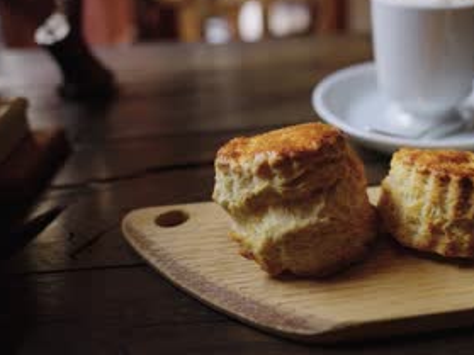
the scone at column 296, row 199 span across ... 6.9cm
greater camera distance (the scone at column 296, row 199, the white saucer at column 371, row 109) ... The white saucer
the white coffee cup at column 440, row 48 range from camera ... 49.3cm
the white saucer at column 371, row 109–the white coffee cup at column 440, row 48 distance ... 8.7cm
